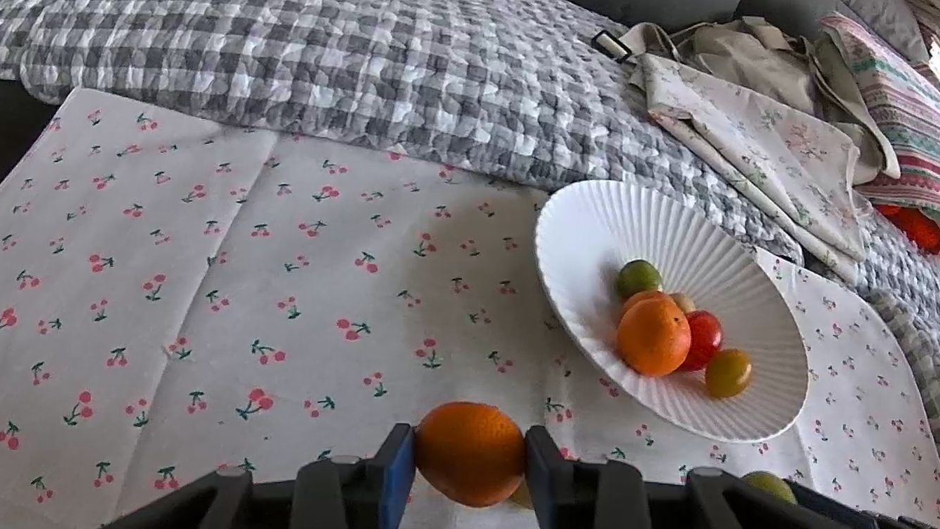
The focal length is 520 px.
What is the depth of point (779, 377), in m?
0.31
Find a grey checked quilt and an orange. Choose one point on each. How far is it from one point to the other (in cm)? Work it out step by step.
Grey checked quilt: pixel (351, 37), depth ≈ 35.7 cm
Orange: pixel (468, 445), depth ≈ 13.8 cm
Gap in the image plane ≈ 26.6 cm
Depth gap = 35.7 - 13.8 = 21.9 cm
Distance = sqrt(gap in the image plane^2 + depth gap^2) = sqrt(26.6^2 + 21.9^2) = 34.5 cm
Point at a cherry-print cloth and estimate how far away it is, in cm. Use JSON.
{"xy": [171, 296], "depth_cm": 24.6}
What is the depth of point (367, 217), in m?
0.32
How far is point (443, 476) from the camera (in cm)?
14.0
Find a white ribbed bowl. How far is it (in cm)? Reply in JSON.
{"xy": [592, 227], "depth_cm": 35.1}
